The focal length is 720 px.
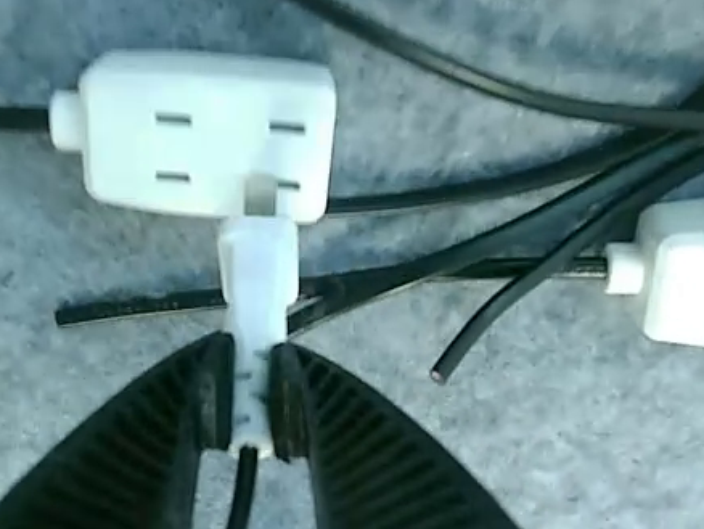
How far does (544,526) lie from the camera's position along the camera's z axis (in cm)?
22.2

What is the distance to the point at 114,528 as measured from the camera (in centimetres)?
8.6

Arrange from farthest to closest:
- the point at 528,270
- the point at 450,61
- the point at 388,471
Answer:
1. the point at 528,270
2. the point at 450,61
3. the point at 388,471

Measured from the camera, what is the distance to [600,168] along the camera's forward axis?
0.543 feet

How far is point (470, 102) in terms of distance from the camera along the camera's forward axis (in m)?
0.161

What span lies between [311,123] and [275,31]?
0.081 feet

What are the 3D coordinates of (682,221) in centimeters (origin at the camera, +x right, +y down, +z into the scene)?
(7.2, -1.0, 16.3)

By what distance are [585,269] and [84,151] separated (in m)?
0.116

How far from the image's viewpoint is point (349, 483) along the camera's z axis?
0.319 ft

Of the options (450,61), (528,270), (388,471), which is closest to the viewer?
(388,471)

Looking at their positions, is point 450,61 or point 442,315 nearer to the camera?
point 450,61

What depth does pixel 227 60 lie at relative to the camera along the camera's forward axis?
0.478ft

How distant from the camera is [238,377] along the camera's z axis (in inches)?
5.14

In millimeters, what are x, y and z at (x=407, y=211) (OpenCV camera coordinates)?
(13, -12, 170)

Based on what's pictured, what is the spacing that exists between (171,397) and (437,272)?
0.078 m

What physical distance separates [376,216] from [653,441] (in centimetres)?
10.3

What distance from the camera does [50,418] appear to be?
7.71 inches

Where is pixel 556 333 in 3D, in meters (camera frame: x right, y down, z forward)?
(0.052, 0.017, 0.190)

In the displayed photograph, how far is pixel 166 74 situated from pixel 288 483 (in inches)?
4.89

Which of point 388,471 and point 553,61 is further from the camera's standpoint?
point 553,61

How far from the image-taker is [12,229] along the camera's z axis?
0.169 metres

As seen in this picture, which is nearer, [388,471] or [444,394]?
[388,471]

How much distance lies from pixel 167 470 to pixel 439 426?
0.117 meters
